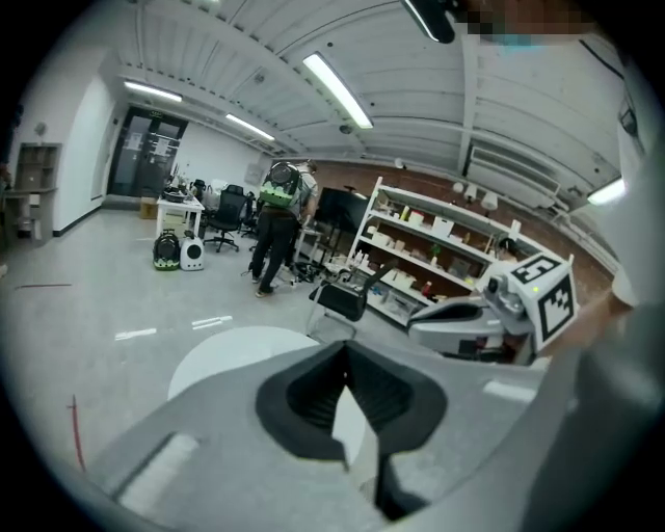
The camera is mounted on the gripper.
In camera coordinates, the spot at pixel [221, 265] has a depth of 6.4 feet.
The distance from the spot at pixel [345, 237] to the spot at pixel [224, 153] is 14.4 feet.
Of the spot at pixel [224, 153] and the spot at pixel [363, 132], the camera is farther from the spot at pixel [224, 153].
